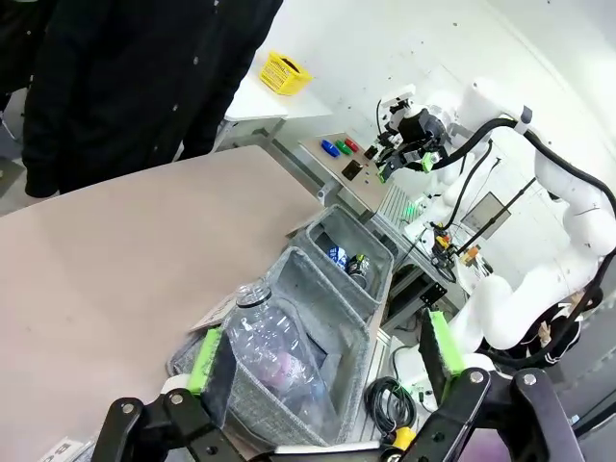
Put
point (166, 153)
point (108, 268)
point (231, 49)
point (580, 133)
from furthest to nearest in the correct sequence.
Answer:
point (580, 133) > point (166, 153) > point (231, 49) > point (108, 268)

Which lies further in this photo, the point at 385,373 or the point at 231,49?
the point at 385,373

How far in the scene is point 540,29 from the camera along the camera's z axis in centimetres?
230.6

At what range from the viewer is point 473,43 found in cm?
259.6

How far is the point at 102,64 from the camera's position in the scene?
0.464m

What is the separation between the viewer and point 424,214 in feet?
6.502

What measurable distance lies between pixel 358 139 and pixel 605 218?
110.41 inches

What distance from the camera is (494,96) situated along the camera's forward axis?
0.616 m

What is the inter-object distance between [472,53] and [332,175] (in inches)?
80.27

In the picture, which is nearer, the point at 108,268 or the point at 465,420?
the point at 465,420

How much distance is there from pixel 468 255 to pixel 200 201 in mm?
2006

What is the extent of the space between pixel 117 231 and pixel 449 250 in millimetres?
2079

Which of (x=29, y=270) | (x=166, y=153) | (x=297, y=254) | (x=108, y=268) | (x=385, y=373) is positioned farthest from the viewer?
(x=385, y=373)

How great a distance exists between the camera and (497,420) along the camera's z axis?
8.7cm

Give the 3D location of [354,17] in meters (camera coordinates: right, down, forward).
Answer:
(0.432, -2.081, 2.850)

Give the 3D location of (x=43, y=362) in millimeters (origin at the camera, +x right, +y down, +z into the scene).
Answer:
(-293, 139, 287)

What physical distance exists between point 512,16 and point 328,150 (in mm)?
2330

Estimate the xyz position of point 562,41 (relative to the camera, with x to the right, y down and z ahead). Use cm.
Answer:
(237.1, -182.3, 226.0)

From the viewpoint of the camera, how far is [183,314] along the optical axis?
0.475 meters

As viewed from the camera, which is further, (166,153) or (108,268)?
(166,153)

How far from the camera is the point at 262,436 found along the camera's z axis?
0.365 meters

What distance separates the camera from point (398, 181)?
2.852 meters

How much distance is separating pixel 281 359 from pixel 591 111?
3617 millimetres
